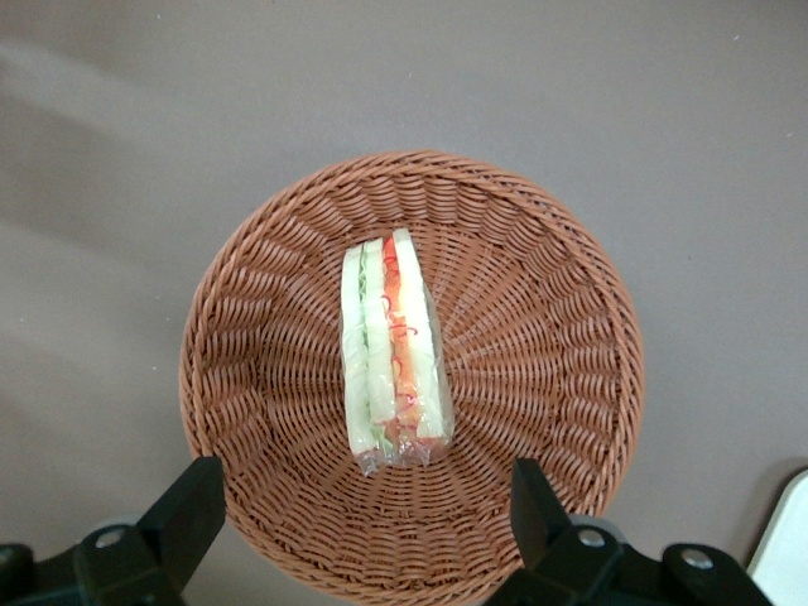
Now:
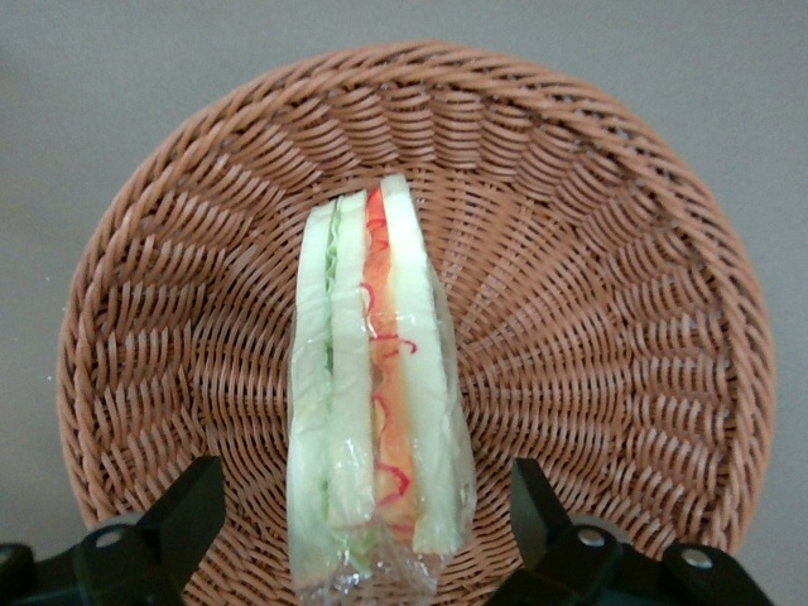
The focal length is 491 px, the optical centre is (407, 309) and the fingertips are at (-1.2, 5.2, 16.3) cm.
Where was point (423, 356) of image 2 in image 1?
[422, 336]
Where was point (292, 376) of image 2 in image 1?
[343, 349]
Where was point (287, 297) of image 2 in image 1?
[328, 309]
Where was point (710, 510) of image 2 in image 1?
[608, 445]
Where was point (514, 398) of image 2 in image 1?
[482, 376]
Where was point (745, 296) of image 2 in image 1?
[622, 304]
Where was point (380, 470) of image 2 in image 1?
[398, 396]
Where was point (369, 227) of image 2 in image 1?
[385, 262]
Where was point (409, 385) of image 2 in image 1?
[413, 351]
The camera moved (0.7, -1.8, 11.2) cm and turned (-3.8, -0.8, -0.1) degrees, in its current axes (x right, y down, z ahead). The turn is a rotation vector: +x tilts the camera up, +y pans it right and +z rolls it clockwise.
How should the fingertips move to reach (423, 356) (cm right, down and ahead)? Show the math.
Match in image 1: (422, 336)
Lens distortion: small
Without the rotation = (422, 336) rotated by (3.8, 0.8, 0.1) degrees = (429, 303)
Shift in y = 303 - 356 = -53 px
Pixels from centre = 303 - 309 = -6 px
Depth = (focal length · move down - pixels from centre · move ahead) / shift = (491 · (-1.8) - (-6) · 11.2) / (-53) = (-883.8 - (-67.2)) / (-53) = -816.6 / (-53) = 15.4 cm
Right of the camera = (x - centre x) · depth / focal length = (423 - 407) · 15.4 / 491 = 0.5 cm
Down from the camera = (y - centre y) · depth / focal length = (356 - 309) · 15.4 / 491 = 1.5 cm
From the fingertips = (right, down, depth) - fingertips = (0.5, 1.5, 15.4) - (-1.2, 5.2, 16.3) = (1.7, -3.7, -0.9) cm
Between the fingers? no
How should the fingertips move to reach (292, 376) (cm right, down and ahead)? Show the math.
Match in image 1: (343, 349)
Lens distortion: small
Without the rotation = (343, 349) rotated by (3.8, 0.8, 0.1) degrees = (350, 316)
Shift in y = 316 - 376 = -60 px
Pixels from centre = 316 - 309 = 7 px
Depth = (focal length · move down - pixels from centre · move ahead) / shift = (491 · (-1.8) - 7 · 11.2) / (-60) = (-883.8 - 78.4) / (-60) = -962.2 / (-60) = 16.0 cm
Right of the camera = (x - centre x) · depth / focal length = (292 - 407) · 16.0 / 491 = -3.7 cm
Down from the camera = (y - centre y) · depth / focal length = (376 - 309) · 16.0 / 491 = 2.2 cm
From the fingertips = (right, down, depth) - fingertips = (-3.7, 2.2, 16.0) - (-1.2, 5.2, 16.3) = (-2.5, -3.0, -0.3) cm
Between the fingers? no
